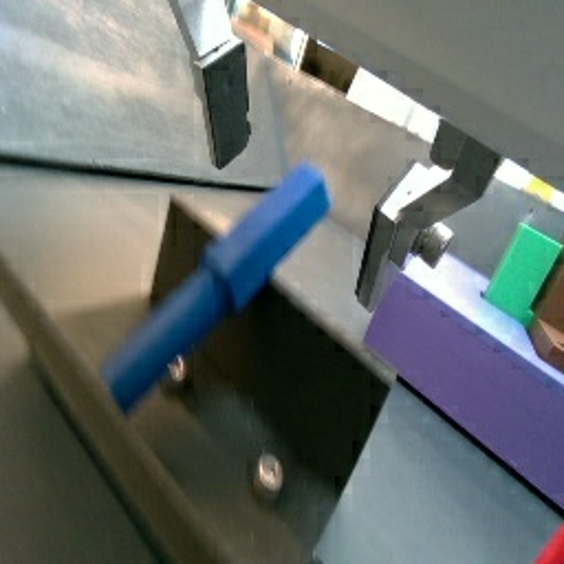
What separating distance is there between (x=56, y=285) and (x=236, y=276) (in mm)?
105

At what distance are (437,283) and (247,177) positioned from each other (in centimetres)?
29.8

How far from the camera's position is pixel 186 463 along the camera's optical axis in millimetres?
116

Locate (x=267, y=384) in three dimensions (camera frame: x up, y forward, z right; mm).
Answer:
(-33, 148, -3)

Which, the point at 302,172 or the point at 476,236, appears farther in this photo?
the point at 476,236

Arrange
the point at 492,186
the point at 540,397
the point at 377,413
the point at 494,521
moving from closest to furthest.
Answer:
1. the point at 377,413
2. the point at 494,521
3. the point at 540,397
4. the point at 492,186

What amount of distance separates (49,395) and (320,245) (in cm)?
34.8

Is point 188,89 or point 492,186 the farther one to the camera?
point 492,186

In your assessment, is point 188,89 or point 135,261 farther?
point 188,89

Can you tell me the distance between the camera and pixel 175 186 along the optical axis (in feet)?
1.19

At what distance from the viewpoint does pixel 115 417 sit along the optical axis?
7.7 cm

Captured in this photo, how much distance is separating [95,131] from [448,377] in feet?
1.03

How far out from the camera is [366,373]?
0.13 meters

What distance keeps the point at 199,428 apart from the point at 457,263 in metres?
0.36

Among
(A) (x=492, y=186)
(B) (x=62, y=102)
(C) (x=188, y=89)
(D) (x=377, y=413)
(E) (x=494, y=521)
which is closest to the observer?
(D) (x=377, y=413)

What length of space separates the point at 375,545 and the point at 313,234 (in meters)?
0.35

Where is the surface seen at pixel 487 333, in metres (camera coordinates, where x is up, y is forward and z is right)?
(-0.024, 0.213, 0.133)

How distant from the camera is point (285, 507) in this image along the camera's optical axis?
12.0 cm

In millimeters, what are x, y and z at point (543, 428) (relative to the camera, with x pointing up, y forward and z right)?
(-66, 203, 159)

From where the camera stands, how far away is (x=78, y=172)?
281 mm

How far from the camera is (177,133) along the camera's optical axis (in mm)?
379

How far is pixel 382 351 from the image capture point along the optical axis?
0.25 m

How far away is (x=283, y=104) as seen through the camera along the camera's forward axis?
611mm
